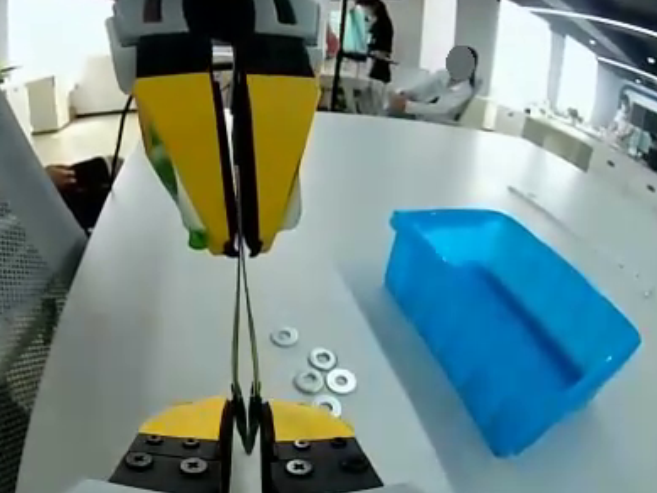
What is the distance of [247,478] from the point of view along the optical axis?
123 millimetres

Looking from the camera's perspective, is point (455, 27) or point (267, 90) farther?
point (455, 27)

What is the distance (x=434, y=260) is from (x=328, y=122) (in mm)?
600

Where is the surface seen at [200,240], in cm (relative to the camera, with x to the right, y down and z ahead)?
(-2.9, -0.1, 7.8)

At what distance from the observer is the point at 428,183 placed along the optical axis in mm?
476

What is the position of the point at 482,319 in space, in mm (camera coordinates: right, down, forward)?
(79, 36, 168)

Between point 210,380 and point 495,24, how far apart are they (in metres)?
4.958

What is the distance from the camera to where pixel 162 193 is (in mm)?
337

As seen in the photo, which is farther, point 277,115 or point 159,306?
point 159,306

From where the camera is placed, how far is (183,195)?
0.237 ft

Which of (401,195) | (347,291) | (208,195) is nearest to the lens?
(208,195)

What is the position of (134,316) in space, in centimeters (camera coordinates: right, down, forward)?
(-11.4, 4.3, 18.8)

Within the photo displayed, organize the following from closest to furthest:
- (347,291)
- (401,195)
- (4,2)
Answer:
(347,291) < (401,195) < (4,2)

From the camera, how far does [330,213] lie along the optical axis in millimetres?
347

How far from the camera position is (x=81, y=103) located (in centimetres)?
341.3

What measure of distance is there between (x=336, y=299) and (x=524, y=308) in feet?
0.505

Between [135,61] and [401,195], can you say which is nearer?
[135,61]

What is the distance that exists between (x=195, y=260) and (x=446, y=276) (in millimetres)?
172

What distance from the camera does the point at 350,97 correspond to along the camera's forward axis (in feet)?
7.618

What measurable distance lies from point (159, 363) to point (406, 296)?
0.157m

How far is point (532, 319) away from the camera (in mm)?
241

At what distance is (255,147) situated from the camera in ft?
0.263

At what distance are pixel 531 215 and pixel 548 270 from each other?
0.249 metres
